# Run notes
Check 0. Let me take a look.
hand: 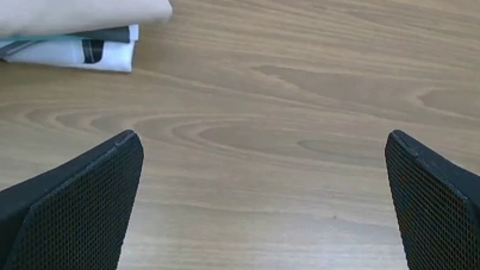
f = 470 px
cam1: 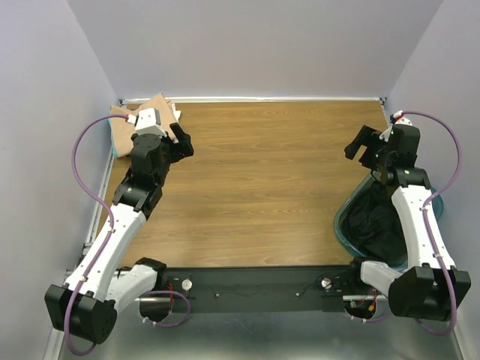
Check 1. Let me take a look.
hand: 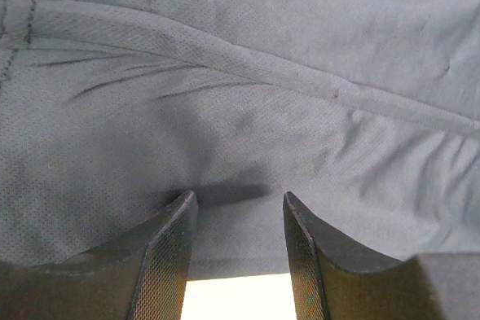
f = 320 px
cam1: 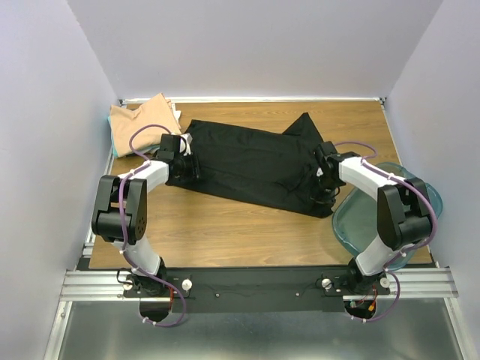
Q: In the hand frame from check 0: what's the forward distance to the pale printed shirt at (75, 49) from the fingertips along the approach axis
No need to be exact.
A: I'd say 194 mm.
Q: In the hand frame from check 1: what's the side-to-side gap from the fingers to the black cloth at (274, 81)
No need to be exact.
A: 17 mm right or so.
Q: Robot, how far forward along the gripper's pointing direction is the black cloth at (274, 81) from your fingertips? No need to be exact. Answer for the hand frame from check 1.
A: I'd say 43 mm.
